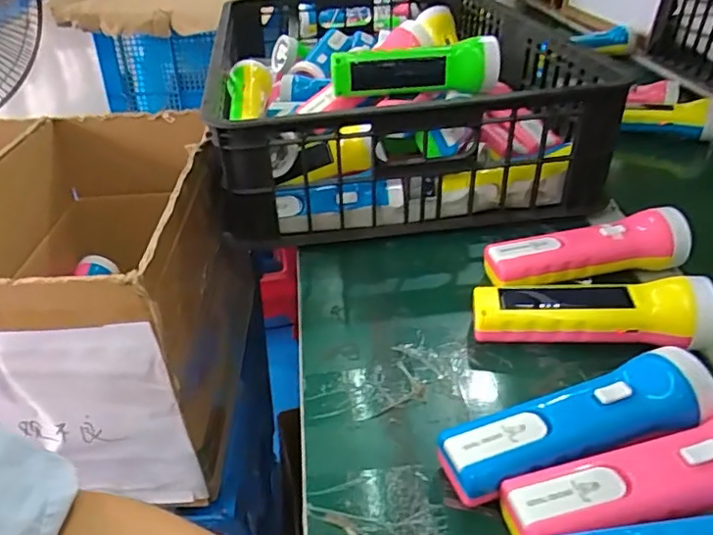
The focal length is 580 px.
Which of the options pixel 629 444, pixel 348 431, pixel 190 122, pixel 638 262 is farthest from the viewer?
pixel 190 122

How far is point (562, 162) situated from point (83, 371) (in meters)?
0.46

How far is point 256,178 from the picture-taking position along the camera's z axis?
0.53m

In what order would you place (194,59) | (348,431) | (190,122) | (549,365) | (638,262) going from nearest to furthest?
(348,431) → (549,365) → (638,262) → (190,122) → (194,59)

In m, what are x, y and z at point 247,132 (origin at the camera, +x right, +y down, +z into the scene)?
(-0.095, -0.117, 0.498)

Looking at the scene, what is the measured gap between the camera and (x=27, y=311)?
0.40 m

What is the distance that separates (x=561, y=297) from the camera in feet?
1.49

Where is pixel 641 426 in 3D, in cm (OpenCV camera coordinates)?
(16.5, 9.3, 34.8)

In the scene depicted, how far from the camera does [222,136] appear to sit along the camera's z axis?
1.647 ft

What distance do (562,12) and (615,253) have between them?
977 mm

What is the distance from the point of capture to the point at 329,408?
0.41 metres

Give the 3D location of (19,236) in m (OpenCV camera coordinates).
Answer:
(-0.387, -0.035, 0.639)

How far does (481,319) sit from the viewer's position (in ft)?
1.44

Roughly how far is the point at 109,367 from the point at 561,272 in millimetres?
374

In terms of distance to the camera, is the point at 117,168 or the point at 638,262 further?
the point at 117,168

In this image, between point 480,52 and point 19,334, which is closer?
point 19,334

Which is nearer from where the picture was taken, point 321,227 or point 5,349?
point 5,349

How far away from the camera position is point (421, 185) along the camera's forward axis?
1.959 feet

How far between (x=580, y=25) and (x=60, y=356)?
1.19 metres

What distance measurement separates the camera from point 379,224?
580 millimetres

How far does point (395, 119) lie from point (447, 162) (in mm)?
79

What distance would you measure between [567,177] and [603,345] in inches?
7.85

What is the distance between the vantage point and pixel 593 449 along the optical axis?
0.34 metres
